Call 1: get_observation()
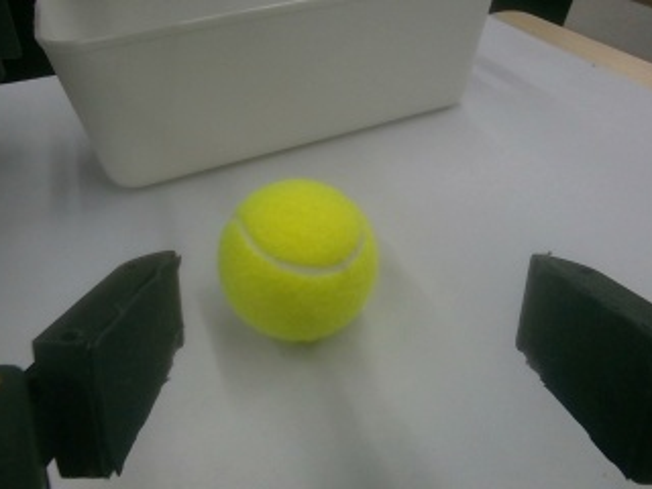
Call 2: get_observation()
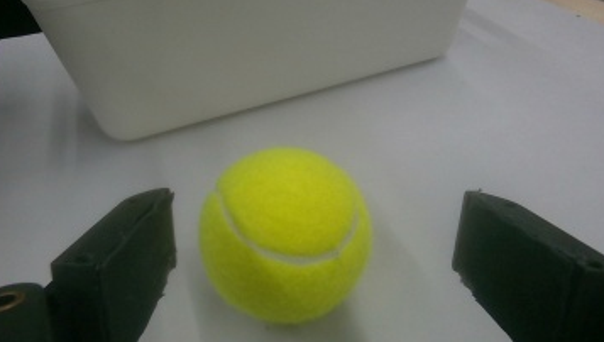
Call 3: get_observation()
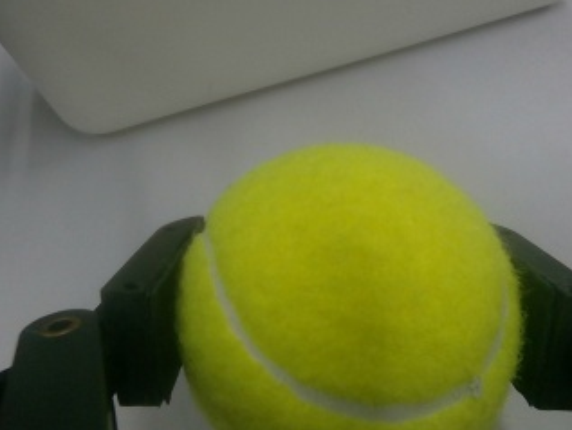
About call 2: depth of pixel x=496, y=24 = 34.1 centimetres
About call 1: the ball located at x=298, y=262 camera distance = 15.7 centimetres
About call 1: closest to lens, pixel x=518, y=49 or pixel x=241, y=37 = pixel x=241, y=37
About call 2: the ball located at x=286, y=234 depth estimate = 11.4 centimetres
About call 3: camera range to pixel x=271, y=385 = 6.1 centimetres
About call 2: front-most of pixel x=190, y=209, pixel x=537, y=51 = pixel x=190, y=209
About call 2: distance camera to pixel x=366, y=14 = 23.7 centimetres
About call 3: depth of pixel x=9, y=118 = 19.3 centimetres
